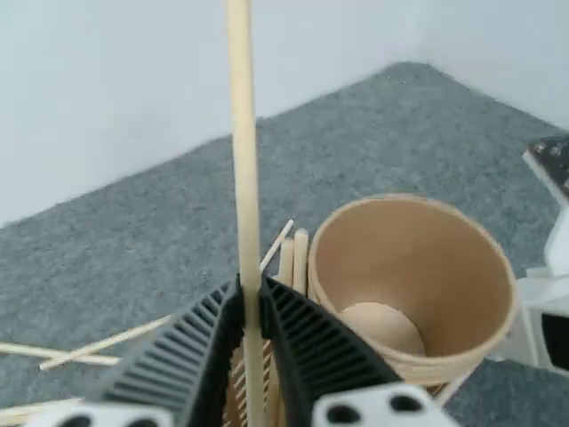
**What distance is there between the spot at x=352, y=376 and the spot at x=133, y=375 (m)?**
0.045 m

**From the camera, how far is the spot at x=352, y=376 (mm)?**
83 mm

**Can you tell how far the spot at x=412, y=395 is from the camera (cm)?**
7.3 cm

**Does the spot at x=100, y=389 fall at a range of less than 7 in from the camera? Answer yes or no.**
Yes

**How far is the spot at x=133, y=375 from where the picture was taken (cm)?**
8.4 cm

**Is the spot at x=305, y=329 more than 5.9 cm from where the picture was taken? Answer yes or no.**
Yes

